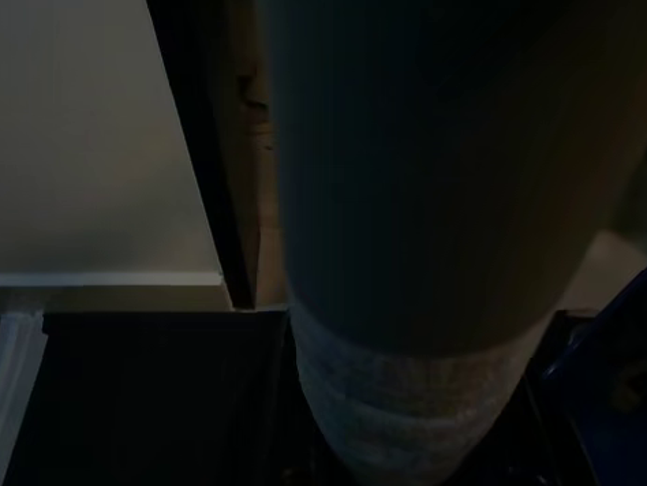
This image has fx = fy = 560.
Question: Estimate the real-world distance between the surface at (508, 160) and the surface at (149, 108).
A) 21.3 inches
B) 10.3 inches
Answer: A

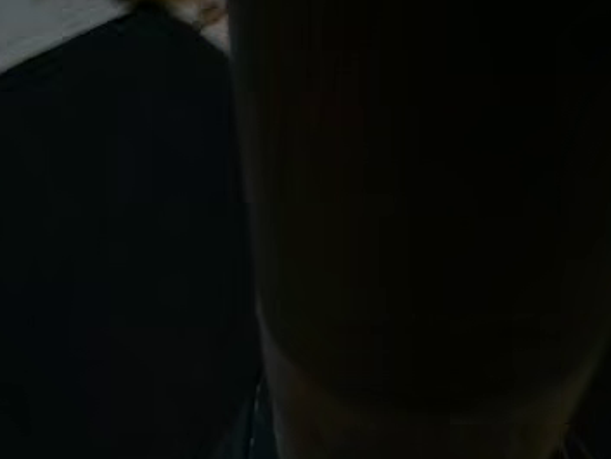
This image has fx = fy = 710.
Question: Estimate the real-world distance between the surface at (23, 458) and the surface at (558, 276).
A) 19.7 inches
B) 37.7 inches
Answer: B

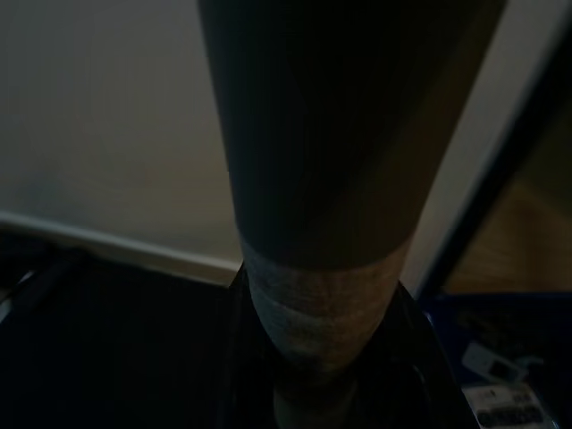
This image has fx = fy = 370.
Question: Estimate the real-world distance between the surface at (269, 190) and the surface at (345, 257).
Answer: 0.6 inches

